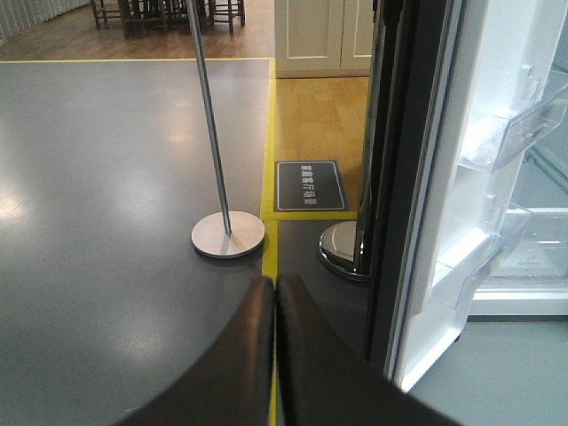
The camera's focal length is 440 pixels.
In this photo, does the spot at (110, 286) lie less than 90 centimeters from the point the shot was taken from? Reply YES or NO.
Answer:
NO
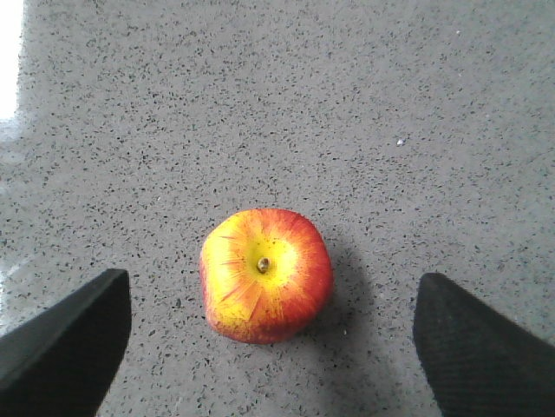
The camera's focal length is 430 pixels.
In this photo, does the spot at (249, 121) lie less than 40 centimeters from the point the shot was taken from? Reply YES or NO.
Answer:
YES
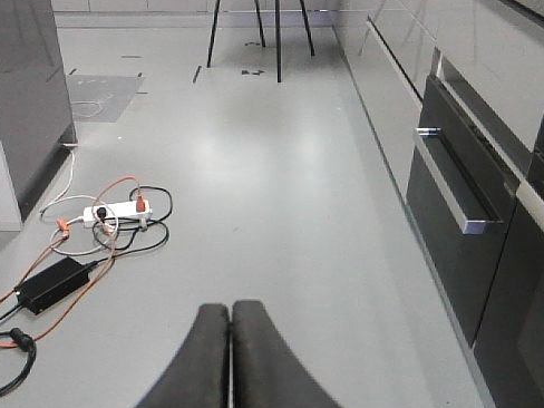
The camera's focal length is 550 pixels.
In this photo, does the spot at (30, 287) lie less than 300 centimeters from the point the shot was taken from? Reply YES or NO.
Answer:
YES
